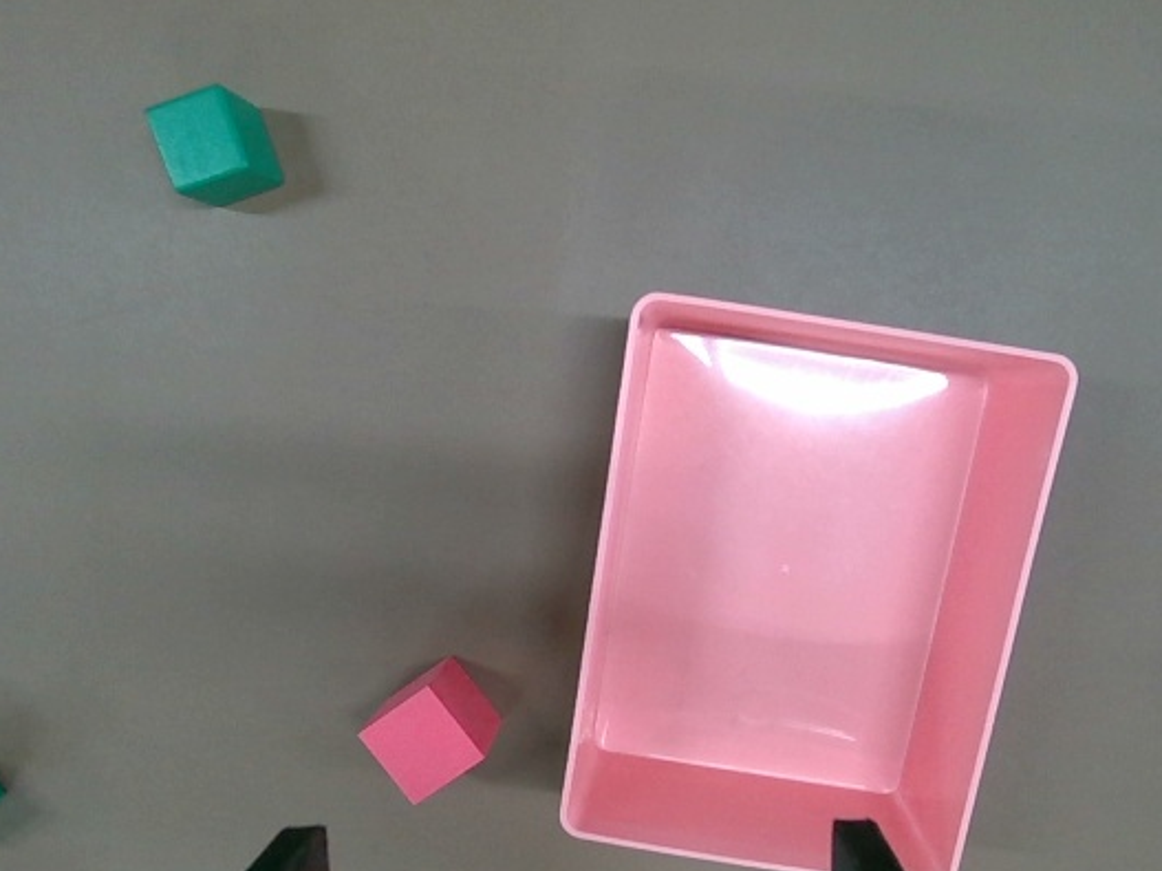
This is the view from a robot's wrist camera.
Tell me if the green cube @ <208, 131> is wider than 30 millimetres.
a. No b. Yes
b
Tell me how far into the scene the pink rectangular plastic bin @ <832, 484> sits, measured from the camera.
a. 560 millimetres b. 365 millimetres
a
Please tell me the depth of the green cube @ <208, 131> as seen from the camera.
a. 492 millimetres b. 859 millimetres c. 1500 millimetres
a
